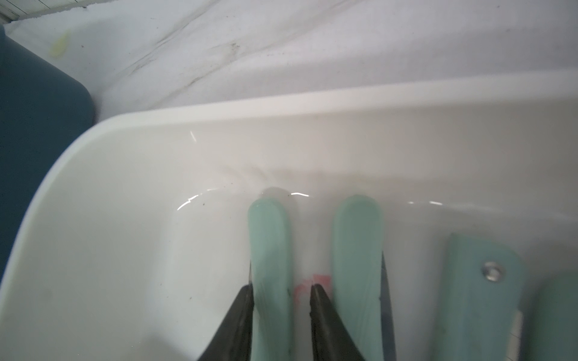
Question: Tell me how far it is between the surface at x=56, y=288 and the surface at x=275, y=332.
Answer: 9.6 cm

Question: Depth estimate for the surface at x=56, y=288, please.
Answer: 8.7 cm

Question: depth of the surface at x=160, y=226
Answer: 13.0 cm

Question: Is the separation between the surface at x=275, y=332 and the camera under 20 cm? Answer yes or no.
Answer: Yes

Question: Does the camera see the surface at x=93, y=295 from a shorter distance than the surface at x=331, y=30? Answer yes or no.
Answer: Yes

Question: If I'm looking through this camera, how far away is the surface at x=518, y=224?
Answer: 7.7 cm

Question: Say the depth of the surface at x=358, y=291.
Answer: 8.7 cm

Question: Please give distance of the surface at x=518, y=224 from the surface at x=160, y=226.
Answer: 17.6 cm

